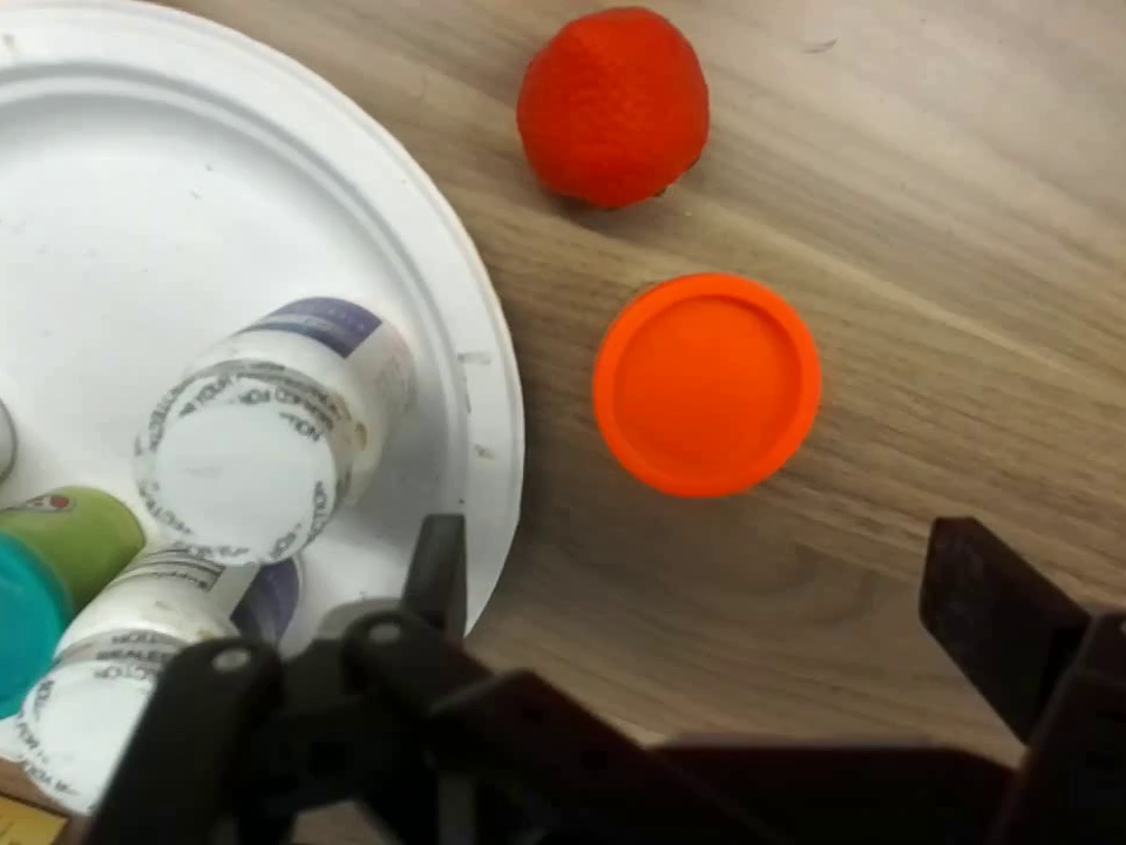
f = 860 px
Query: Would the orange lid make it through a 0.02 m-wide passage?
Result: No.
